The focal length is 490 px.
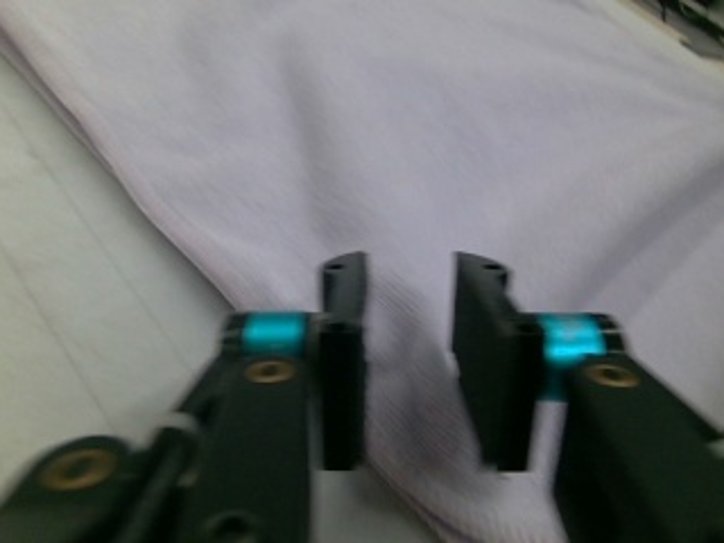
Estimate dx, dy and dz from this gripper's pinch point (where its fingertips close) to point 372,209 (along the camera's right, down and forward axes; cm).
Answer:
(-0.6, -2.8, 4.8)

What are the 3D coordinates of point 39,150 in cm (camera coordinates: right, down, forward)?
(-9.6, -3.6, 14.5)

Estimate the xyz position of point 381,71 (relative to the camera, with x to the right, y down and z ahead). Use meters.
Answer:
(0.009, -0.089, 0.217)

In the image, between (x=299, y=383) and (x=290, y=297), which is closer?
(x=299, y=383)

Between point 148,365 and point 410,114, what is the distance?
0.143 m

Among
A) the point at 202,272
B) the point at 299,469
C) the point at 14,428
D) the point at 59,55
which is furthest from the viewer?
the point at 59,55

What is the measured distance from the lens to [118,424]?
0.107 metres

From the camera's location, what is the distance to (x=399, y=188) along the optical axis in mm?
173

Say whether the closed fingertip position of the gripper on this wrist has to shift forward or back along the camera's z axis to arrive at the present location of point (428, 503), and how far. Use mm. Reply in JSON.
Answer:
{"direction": "back", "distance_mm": 22}

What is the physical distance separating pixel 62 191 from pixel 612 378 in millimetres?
145

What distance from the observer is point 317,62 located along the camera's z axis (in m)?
0.203

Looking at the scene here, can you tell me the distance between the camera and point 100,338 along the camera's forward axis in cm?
11.8

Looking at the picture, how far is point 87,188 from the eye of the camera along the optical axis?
0.142 meters

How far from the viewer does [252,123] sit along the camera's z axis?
173 millimetres

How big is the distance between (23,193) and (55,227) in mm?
15

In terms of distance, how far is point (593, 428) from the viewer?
0.062 metres

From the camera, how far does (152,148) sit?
0.489 ft

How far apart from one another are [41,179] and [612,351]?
150mm

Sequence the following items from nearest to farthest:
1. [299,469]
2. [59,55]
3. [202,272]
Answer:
[299,469] → [202,272] → [59,55]

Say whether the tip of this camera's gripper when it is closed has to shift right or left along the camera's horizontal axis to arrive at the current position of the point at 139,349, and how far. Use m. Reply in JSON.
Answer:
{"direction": "left", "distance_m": 0.064}

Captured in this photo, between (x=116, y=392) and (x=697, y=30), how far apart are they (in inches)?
131.33

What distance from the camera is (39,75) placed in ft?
0.517

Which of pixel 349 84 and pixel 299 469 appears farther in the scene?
pixel 349 84

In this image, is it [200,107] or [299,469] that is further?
[200,107]

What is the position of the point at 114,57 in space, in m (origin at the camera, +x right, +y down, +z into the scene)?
(-0.087, -0.075, 0.172)

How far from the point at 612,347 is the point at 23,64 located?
19.1cm

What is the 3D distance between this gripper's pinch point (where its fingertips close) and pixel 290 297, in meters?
0.028
